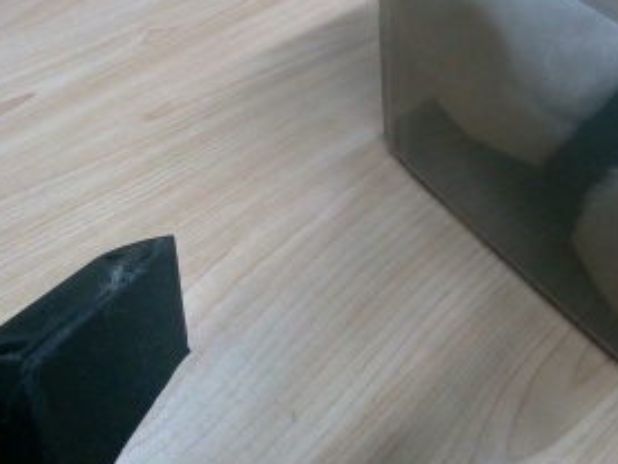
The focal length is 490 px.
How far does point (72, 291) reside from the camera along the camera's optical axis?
76mm

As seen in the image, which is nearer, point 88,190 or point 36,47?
point 88,190

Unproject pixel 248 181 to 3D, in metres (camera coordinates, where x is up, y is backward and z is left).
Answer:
(0.023, -0.231, 0.027)

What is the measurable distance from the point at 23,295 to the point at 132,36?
0.166 m

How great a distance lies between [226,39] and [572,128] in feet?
0.720

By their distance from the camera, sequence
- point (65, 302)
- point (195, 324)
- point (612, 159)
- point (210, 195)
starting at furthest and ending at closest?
1. point (210, 195)
2. point (195, 324)
3. point (612, 159)
4. point (65, 302)

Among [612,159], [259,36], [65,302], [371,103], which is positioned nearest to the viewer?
[65,302]

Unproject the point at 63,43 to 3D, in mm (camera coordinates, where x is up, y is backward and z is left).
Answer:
(107, -295, 137)

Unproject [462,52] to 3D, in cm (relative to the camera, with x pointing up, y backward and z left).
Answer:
(5.7, -15.0, -4.9)

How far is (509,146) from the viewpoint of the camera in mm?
154

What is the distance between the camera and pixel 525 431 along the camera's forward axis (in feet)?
0.525

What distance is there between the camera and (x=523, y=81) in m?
0.134

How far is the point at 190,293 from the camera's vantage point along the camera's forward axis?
0.201 metres

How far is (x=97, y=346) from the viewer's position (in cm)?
7.1

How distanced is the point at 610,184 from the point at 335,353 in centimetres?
11.0

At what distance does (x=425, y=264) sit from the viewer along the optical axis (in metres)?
0.200

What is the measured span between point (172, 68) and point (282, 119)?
74 millimetres

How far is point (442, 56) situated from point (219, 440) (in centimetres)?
15.0

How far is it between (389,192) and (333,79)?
0.083m

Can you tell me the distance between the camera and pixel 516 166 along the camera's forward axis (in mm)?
157

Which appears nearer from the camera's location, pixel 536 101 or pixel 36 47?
pixel 536 101

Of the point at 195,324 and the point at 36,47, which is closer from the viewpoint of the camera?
the point at 195,324

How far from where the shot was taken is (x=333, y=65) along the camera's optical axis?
0.274 meters
